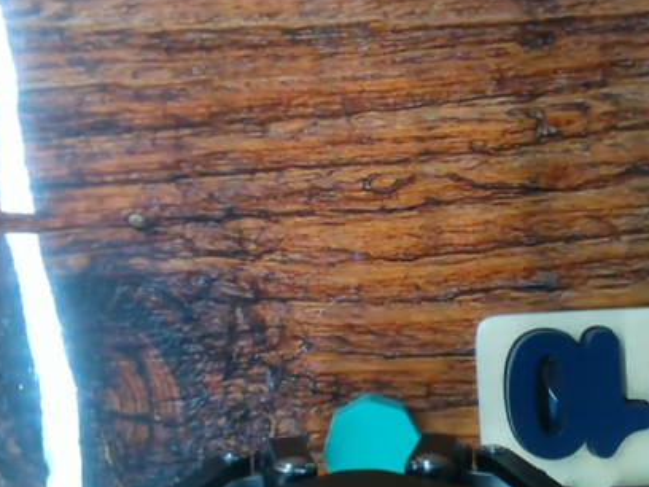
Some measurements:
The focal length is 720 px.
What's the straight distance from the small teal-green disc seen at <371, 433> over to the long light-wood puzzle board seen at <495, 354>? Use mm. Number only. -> 58
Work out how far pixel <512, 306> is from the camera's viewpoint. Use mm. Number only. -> 273
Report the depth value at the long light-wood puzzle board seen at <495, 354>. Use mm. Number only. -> 266
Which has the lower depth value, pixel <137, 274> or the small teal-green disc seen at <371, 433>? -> small teal-green disc seen at <371, 433>
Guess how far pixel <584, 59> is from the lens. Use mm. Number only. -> 273
